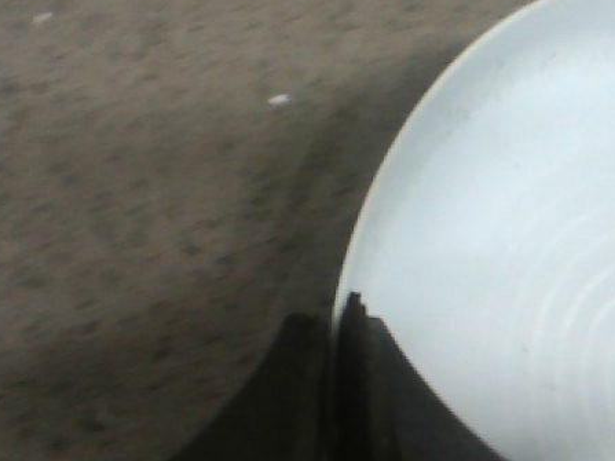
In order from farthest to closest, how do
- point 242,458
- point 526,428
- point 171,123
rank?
point 171,123 → point 526,428 → point 242,458

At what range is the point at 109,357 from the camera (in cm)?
16.4

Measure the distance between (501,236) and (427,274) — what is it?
0.02 m

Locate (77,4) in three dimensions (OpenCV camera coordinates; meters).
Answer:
(-0.062, -0.061, 0.184)

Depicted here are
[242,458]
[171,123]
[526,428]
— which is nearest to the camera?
[242,458]

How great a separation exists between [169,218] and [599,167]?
11.2cm

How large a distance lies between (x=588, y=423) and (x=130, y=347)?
0.11 m

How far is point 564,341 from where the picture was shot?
0.16m

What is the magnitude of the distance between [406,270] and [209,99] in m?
0.07

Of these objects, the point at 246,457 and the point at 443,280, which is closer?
the point at 246,457

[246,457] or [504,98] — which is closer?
[246,457]

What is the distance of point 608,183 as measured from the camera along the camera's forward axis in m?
0.17

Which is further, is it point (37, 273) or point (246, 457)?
point (37, 273)

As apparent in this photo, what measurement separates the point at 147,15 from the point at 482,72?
9.2 centimetres

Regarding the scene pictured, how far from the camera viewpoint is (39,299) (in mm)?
164

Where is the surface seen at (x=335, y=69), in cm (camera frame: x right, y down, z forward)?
(0.8, -4.7, 19.5)

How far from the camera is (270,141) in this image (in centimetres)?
18.6

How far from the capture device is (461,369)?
15.6cm

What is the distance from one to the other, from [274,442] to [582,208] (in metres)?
0.12

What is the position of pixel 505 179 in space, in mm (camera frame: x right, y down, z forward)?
(49, -13, 166)

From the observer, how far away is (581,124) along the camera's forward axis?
0.565 ft

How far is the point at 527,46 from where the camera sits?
0.530ft

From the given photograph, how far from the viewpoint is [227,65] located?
0.19 meters
